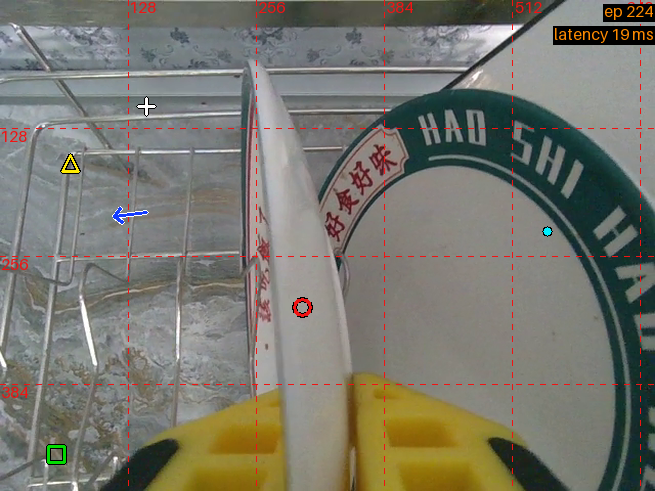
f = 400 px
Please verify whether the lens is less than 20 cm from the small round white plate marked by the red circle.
Yes

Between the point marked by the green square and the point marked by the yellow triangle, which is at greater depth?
The point marked by the yellow triangle

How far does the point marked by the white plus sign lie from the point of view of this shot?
Roughly 26 cm

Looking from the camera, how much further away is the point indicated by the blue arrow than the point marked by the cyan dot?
Roughly 14 cm

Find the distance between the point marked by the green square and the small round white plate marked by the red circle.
Roughly 23 cm

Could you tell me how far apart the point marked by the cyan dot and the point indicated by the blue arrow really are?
Roughly 24 cm

